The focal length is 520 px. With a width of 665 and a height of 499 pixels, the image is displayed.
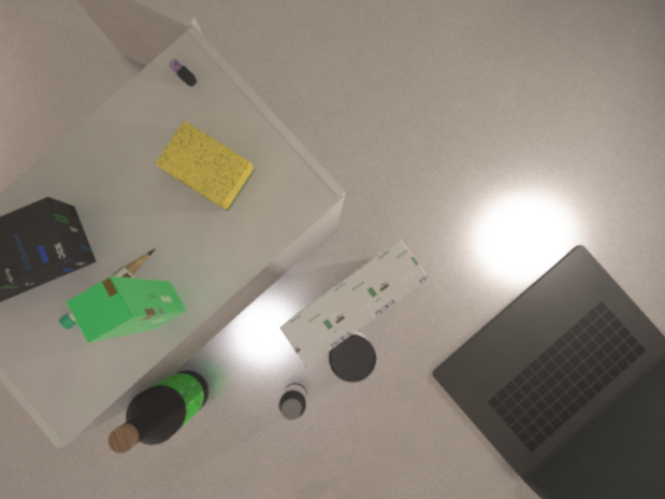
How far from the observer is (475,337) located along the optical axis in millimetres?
904

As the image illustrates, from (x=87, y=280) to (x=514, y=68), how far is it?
0.797m

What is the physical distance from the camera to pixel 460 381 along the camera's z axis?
0.897 m

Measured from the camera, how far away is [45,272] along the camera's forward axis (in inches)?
22.69

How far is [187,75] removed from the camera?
2.089 ft

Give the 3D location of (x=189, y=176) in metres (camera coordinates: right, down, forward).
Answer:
(-0.168, -0.085, 0.607)

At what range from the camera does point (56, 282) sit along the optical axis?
62.5 cm

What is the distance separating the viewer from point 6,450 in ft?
2.892

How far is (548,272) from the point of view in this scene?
91.7 cm

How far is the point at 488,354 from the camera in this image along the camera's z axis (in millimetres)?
902

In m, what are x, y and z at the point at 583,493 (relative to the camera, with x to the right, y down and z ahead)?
(0.379, 0.368, 0.792)

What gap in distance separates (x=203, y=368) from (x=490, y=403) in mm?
498

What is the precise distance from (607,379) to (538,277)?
0.204 m

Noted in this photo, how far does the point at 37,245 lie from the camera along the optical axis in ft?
1.853

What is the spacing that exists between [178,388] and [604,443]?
673 millimetres

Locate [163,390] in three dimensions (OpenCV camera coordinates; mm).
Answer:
(-237, 199, 719)
